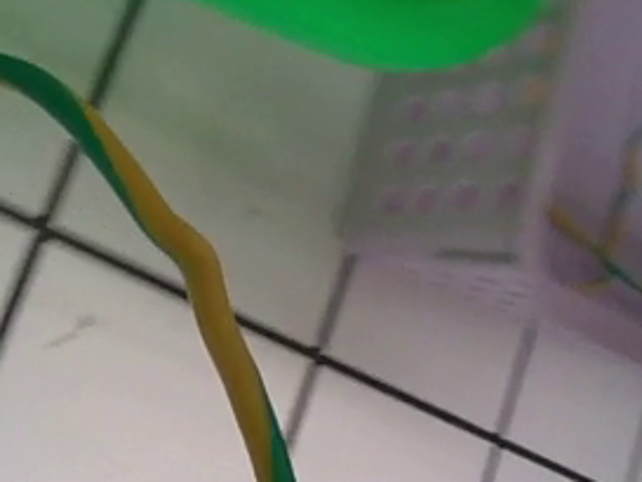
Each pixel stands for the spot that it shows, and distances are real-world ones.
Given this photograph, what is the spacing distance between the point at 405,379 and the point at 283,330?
0.058 m

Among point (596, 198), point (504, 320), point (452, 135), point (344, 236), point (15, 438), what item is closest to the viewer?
point (15, 438)

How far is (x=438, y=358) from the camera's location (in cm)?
33.1

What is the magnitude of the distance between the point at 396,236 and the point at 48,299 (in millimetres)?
101

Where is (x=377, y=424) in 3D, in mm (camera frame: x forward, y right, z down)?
(312, 19, 62)

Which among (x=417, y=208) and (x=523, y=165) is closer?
(x=523, y=165)

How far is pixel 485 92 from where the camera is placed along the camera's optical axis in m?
0.265

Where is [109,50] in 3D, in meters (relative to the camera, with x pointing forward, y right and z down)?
(0.247, -0.056, -0.050)

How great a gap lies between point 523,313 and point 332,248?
0.230ft

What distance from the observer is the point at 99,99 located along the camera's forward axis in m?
0.245

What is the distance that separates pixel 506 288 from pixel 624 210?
0.167 metres

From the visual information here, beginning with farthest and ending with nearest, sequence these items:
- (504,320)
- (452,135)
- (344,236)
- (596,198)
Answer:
1. (596,198)
2. (504,320)
3. (344,236)
4. (452,135)

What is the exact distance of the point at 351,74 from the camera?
30.1 cm

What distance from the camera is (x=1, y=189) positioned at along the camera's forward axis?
8.98 inches

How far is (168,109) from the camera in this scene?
0.848 feet

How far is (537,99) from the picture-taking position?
24.6 cm

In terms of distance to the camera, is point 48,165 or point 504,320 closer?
point 48,165

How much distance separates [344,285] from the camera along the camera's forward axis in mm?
302

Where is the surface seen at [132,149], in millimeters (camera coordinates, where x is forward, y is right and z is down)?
(251, -51, -24)

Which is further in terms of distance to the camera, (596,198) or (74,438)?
(596,198)

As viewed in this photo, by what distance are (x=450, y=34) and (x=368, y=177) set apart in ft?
0.350

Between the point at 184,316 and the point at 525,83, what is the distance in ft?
0.370

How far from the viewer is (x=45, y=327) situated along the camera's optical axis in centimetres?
23.5
